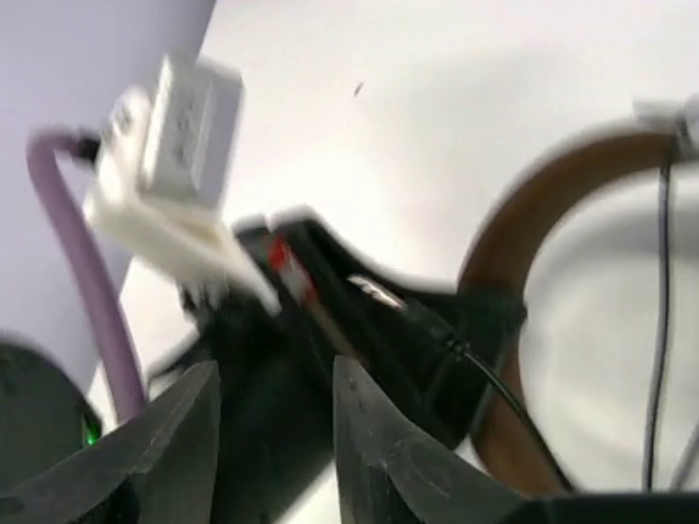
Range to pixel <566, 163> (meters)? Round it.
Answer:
0.24 m
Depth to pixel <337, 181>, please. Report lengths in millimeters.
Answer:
443 mm
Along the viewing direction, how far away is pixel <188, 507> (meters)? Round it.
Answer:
0.10 m
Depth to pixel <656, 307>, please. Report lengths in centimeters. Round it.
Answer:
27 cm
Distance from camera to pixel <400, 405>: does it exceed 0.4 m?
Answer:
no
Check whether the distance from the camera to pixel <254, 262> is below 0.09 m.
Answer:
no
